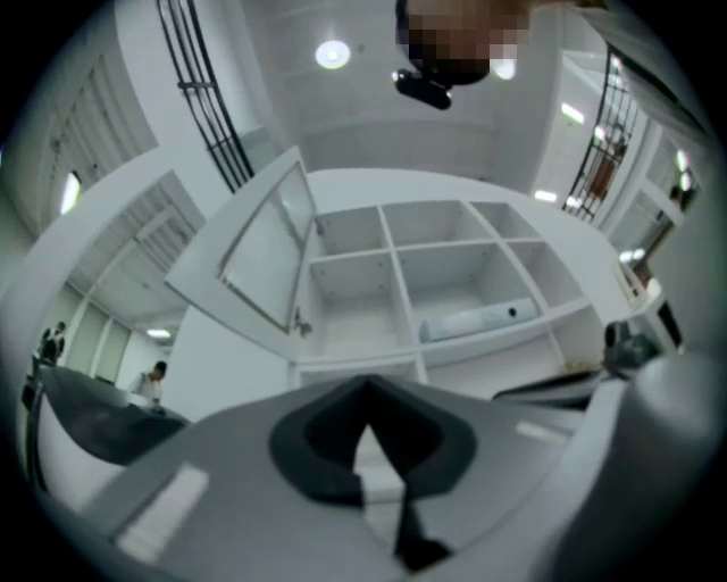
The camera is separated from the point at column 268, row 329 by 0.27 m.
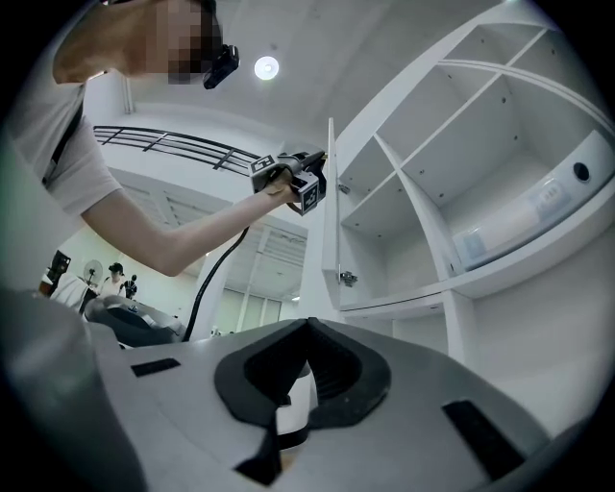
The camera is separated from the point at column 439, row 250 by 0.18 m.
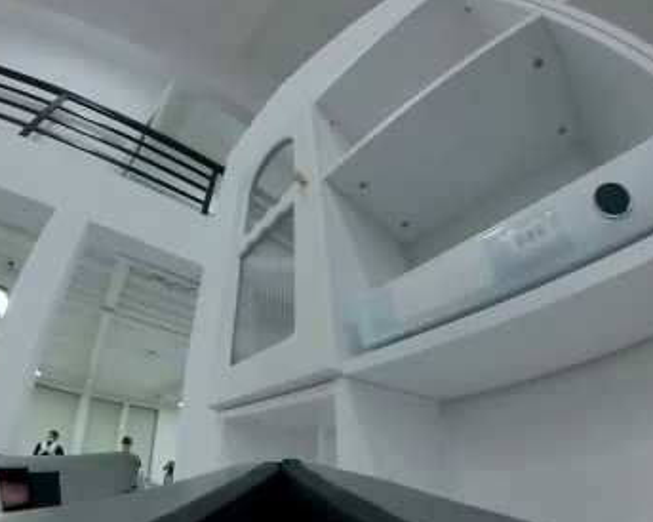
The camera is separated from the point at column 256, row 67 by 3.67 m.
